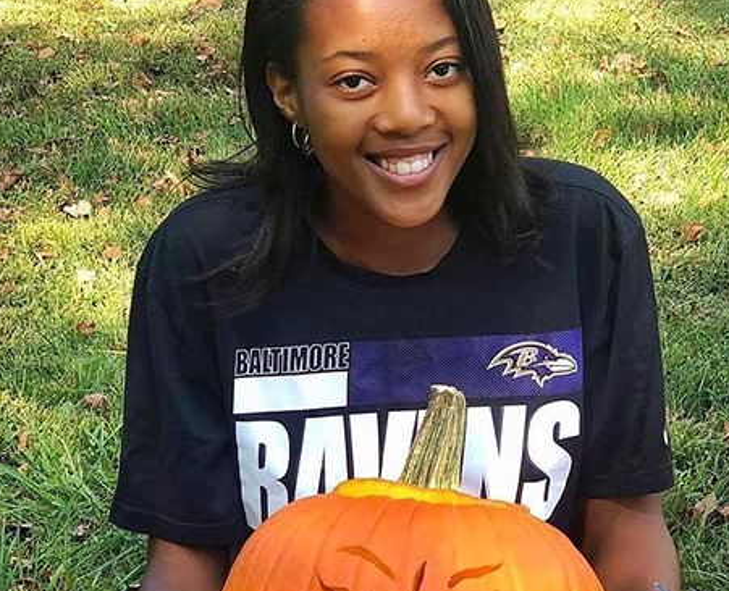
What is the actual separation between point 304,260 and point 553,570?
77cm

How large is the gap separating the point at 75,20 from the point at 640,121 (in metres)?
3.39

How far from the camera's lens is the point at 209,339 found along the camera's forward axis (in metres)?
2.45

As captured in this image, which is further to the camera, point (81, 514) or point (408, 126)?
point (81, 514)

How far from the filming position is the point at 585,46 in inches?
248

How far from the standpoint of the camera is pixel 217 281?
7.96ft

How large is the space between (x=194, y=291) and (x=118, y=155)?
10.7 feet

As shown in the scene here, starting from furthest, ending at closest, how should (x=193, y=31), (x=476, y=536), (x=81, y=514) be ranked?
(x=193, y=31), (x=81, y=514), (x=476, y=536)

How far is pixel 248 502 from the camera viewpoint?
2429mm

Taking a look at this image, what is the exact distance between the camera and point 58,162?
18.1 feet

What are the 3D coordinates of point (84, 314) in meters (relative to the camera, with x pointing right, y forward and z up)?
(-0.91, 4.37, -0.06)

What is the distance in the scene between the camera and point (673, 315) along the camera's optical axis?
4.12 metres

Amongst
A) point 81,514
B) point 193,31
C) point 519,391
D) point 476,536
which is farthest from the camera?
point 193,31

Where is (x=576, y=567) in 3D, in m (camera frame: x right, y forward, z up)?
(0.33, 2.06, -0.43)

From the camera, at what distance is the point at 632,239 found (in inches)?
96.2

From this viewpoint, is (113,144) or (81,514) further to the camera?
(113,144)

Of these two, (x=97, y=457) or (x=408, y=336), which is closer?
(x=408, y=336)

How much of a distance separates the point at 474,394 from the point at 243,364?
423 mm

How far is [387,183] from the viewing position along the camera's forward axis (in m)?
2.27

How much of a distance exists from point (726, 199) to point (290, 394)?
2.80 m

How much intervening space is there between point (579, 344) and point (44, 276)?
106 inches

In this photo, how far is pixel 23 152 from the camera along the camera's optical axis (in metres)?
5.64

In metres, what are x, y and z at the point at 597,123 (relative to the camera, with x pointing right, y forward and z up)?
(0.94, 5.35, 0.70)
